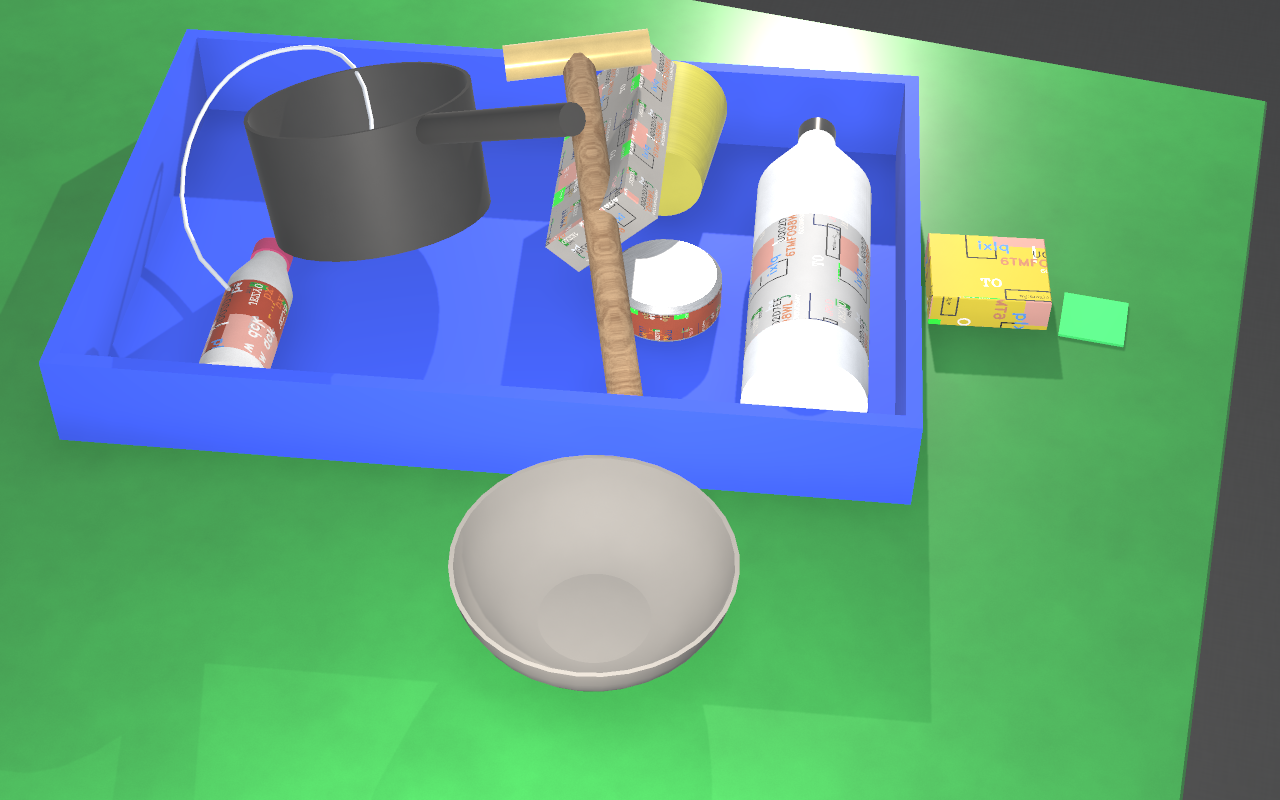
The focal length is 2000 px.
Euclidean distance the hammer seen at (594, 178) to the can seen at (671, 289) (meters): 0.1
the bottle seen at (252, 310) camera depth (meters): 1.4
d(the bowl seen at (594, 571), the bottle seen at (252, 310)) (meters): 0.3
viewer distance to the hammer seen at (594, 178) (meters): 1.5
